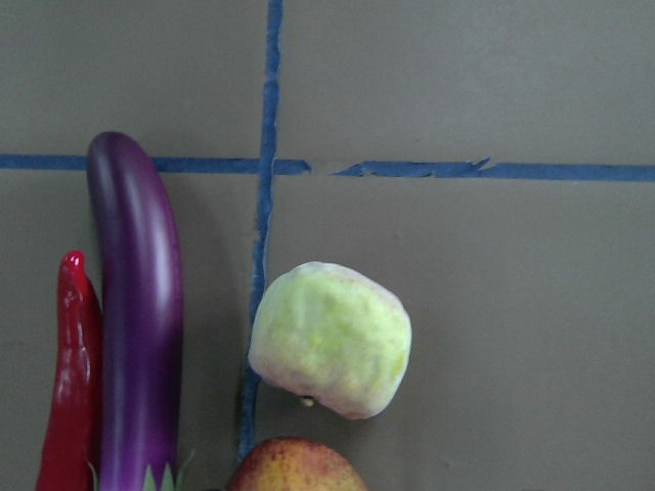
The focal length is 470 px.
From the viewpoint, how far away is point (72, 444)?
0.813ft

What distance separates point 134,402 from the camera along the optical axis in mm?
238

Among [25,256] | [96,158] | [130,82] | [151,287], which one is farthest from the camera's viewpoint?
[130,82]

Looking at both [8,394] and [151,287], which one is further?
[8,394]

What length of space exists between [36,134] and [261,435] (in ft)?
0.795

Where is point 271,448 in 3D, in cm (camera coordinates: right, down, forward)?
(-2.6, 9.3, 21.4)

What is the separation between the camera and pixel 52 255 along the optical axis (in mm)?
294

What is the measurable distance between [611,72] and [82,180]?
13.40 inches

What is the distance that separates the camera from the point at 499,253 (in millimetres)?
277

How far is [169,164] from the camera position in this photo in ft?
0.988

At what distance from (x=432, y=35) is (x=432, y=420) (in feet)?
0.781

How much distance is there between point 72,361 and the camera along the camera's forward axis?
0.836ft

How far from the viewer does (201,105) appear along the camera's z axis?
1.010ft

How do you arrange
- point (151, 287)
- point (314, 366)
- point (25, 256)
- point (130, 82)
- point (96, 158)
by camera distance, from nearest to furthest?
point (314, 366) → point (151, 287) → point (96, 158) → point (25, 256) → point (130, 82)

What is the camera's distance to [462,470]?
25.6 centimetres

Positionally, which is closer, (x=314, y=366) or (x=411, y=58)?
(x=314, y=366)

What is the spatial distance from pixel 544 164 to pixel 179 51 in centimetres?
24.6

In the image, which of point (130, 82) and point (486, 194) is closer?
point (486, 194)

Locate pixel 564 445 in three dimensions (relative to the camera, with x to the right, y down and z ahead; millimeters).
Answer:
(128, 109, 256)

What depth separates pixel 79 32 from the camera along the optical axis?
0.326 meters

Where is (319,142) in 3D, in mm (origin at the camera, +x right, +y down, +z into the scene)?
(-6, -64, 298)

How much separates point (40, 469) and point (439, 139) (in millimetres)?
291

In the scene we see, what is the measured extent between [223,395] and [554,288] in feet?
0.653
